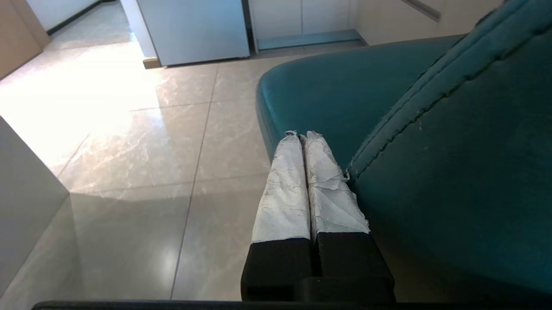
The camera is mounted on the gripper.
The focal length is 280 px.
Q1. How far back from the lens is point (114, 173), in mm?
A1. 1202

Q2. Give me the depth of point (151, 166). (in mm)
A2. 1220

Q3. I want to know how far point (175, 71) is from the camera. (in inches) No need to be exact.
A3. 76

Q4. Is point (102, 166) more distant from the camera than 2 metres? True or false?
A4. False.

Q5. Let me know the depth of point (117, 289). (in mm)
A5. 825

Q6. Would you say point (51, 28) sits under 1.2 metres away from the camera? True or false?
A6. False.

